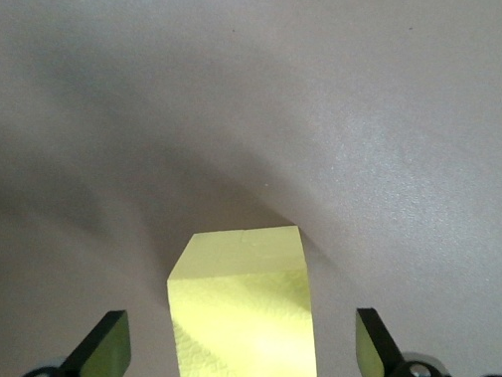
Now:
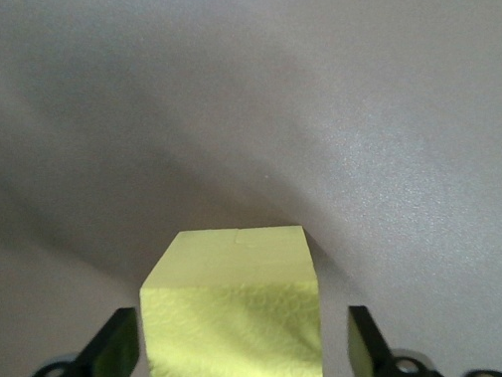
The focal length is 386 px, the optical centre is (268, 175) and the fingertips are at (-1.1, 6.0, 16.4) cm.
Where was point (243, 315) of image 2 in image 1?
[248, 299]
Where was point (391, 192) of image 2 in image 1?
[372, 195]
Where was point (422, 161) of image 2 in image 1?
[399, 167]
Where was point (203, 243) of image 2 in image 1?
[215, 242]
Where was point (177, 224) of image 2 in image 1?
[186, 220]
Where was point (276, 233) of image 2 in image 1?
[276, 232]
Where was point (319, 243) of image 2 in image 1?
[312, 239]
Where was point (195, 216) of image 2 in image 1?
[203, 215]
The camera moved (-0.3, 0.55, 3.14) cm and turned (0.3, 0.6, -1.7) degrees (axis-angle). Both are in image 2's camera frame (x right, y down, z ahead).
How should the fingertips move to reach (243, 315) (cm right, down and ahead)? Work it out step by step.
In image 1: (248, 299)
Lens distortion: small
Without the rotation = (248, 299) rotated by (-0.3, -0.6, 1.7) degrees = (240, 301)
Shift in y = 301 - 315 = -14 px
Pixels from centre = 301 - 175 = 126 px
Depth = (focal length · move down - pixels from centre · move ahead) / shift = (386 · 0.55 - 126 · 3.14) / (-14) = (212.3 - 395.64) / (-14) = -183.34 / (-14) = 13.1 cm
Right of the camera = (x - centre x) · depth / focal length = (243 - 268) · 13.1 / 386 = -0.8 cm
Down from the camera = (y - centre y) · depth / focal length = (315 - 175) · 13.1 / 386 = 4.8 cm
From the fingertips = (right, down, depth) - fingertips = (-0.8, 4.8, 13.1) - (-1.1, 6.0, 16.4) = (0.3, -1.2, -3.3) cm
Is that point where the fingertips would close? maybe
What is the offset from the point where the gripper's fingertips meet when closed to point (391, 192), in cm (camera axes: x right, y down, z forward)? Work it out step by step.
In image 1: (372, 195)
Lens distortion: small
Without the rotation = (372, 195) rotated by (-0.3, -0.6, 1.7) degrees = (367, 200)
Shift in x = 367 - 391 = -24 px
Pixels from centre = 367 - 268 = 99 px
Depth = (focal length · move right - pixels from centre · move ahead) / shift = (386 · (-0.3) - 99 · 3.14) / (-24) = (-115.8 - 310.86) / (-24) = -426.66 / (-24) = 17.8 cm
Right of the camera = (x - centre x) · depth / focal length = (391 - 268) · 17.8 / 386 = 5.7 cm
Down from the camera = (y - centre y) · depth / focal length = (192 - 175) · 17.8 / 386 = 0.8 cm
From the fingertips = (right, down, depth) - fingertips = (5.7, 0.8, 17.8) - (-1.1, 6.0, 16.4) = (6.8, -5.2, 1.4) cm
Is that point where the fingertips would close? no
